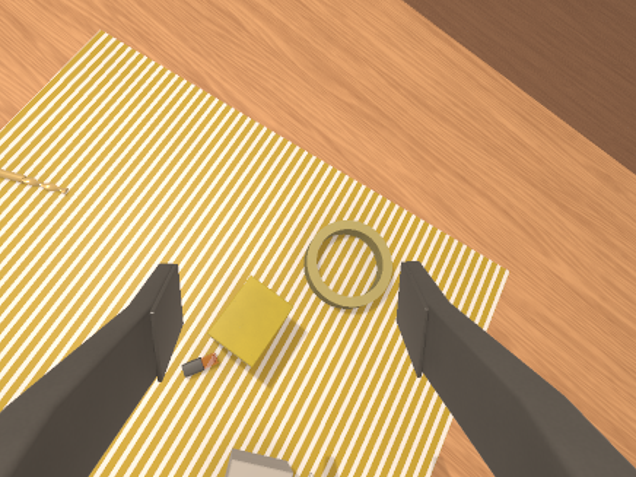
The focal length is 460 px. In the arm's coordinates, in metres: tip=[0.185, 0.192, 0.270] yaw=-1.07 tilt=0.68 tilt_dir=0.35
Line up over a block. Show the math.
Block: at (250, 321)
Where the gripper would land if lowered vertically: (253, 334)
Gap right in the image ≈ -0.004 m
Gap up in the image ≈ 0.011 m
Image right, in the arm's axes = (cos(yaw), sin(yaw)) = (cos(-1.07), sin(-1.07)) = (0.480, -0.877)
Image up, in the arm's axes = (-sin(yaw), cos(yaw)) = (0.877, 0.480)
Move = gap right × image right + gap up × image up = -0.004 × (0.480, -0.877) + 0.011 × (0.877, 0.480) = (0.008, 0.009) m
Target = tip + move = (0.185, 0.192) + (0.008, 0.009) = (0.193, 0.201) m
Distance to move = √(0.008² + 0.009²) = 0.012 m
Lined up before the move (within 0.02 m)? 0.012 < 0.02, so yes
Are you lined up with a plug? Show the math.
Plug: at (199, 365)
Where the gripper would land if lowered vertically: (253, 334)
Gap right in the image ≈ -0.052 m
Gap up in the image ≈ -0.026 m
Image right, in the arm's axes = (cos(yaw), sin(yaw)) = (cos(-1.07), sin(-1.07)) = (0.480, -0.877)
Image up, in the arm's axes = (-sin(yaw), cos(yaw)) = (0.877, 0.480)
Move = gap right × image right + gap up × image up = -0.052 × (0.480, -0.877) + (-0.026) × (0.877, 0.480) = (-0.048, 0.033) m
Target = tip + move = (0.185, 0.192) + (-0.048, 0.033) = (0.137, 0.225) m
Distance to move = √((-0.048)² + 0.033²) = 0.058 m
Lined up (within 0.02 m)? 0.058 ≥ 0.02, so no
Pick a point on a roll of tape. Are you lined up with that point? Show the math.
Roll of tape: at (377, 251)
Where the gripper would land if lowered vertically: (253, 334)
Gap right in the image ≈ 0.142 m
Gap up in the image ≈ 0.093 m
Image right, in the arm's axes = (cos(yaw), sin(yaw)) = (cos(-1.07), sin(-1.07)) = (0.480, -0.877)
Image up, in the arm's axes = (-sin(yaw), cos(yaw)) = (0.877, 0.480)
Move = gap right × image right + gap up × image up = 0.142 × (0.480, -0.877) + 0.093 × (0.877, 0.480) = (0.150, -0.080) m
Target = tip + move = (0.185, 0.192) + (0.150, -0.080) = (0.335, 0.112) m
Distance to move = √(0.150² + (-0.080)²) = 0.170 m
Lined up (within 0.02 m)? 0.170 ≥ 0.02, so no
